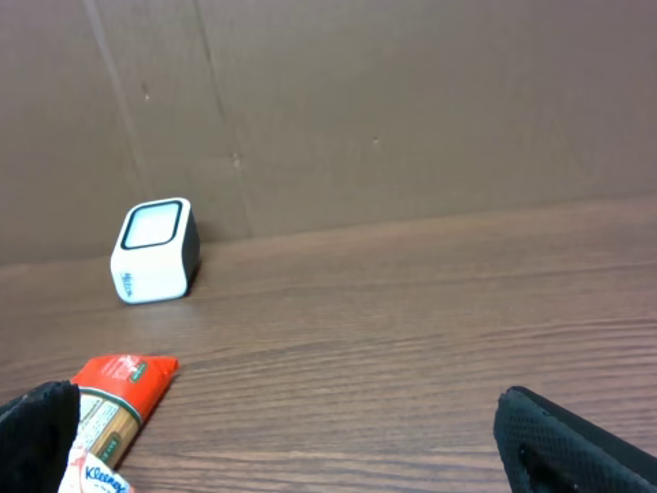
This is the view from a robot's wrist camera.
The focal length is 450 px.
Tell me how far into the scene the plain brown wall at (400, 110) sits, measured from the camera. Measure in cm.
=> About 56.9 cm.
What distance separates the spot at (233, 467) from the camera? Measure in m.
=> It's 0.302 m away.
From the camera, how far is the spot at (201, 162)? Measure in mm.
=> The camera is 614 mm from the spot at (201, 162).
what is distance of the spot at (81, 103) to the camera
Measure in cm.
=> Somewhere near 58.9 cm.
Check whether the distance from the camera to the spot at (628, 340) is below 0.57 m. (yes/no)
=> yes
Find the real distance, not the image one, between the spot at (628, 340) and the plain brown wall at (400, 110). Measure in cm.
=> Roughly 34.8 cm.
